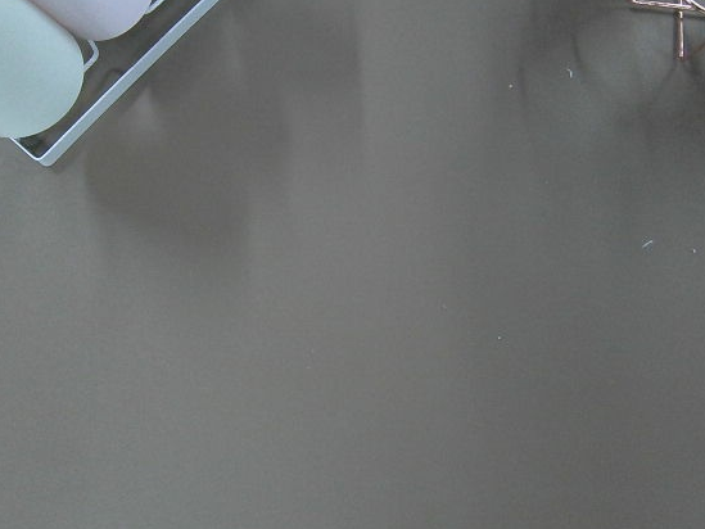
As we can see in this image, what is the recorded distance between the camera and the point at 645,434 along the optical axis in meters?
0.404

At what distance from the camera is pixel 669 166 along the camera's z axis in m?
0.432

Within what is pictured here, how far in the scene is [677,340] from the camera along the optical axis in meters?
0.414

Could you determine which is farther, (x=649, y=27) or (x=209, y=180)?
(x=649, y=27)

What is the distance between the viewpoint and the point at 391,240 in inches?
16.44

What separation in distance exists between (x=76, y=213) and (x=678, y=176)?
0.428m

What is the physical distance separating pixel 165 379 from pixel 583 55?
0.378 metres

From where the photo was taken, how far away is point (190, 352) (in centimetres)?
40.2

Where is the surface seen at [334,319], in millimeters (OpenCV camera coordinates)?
(-12, 37, 408)

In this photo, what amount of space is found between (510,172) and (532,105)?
54 millimetres

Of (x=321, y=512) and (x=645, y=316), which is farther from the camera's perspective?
(x=645, y=316)

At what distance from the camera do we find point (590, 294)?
1.367 ft

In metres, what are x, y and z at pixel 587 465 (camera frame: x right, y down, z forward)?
(0.156, 0.134, 0.400)

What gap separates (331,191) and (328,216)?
0.018m

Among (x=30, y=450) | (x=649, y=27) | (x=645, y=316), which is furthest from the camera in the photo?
(x=649, y=27)

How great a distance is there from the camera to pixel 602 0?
0.449m

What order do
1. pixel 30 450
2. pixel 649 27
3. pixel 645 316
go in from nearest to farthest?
pixel 30 450, pixel 645 316, pixel 649 27

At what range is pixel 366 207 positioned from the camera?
42.1 centimetres

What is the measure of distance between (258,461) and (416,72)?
29.4cm

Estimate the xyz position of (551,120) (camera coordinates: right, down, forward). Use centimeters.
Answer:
(14.4, -10.5, 43.4)

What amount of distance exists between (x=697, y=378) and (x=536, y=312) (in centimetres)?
11.8

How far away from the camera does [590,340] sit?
41.2cm
